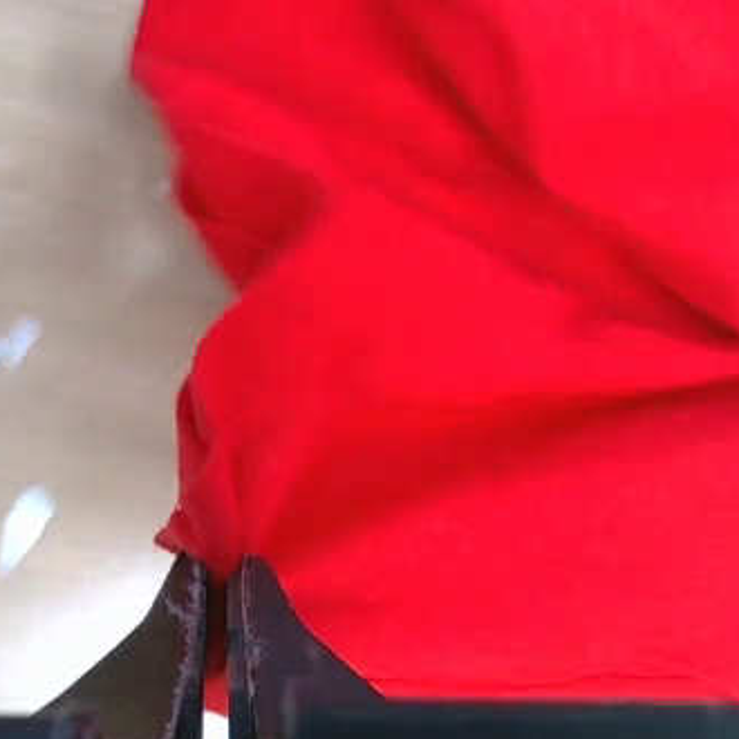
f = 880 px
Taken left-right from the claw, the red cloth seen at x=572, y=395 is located 9 cm to the right.
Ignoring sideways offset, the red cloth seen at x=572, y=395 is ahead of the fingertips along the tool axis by 8 cm.
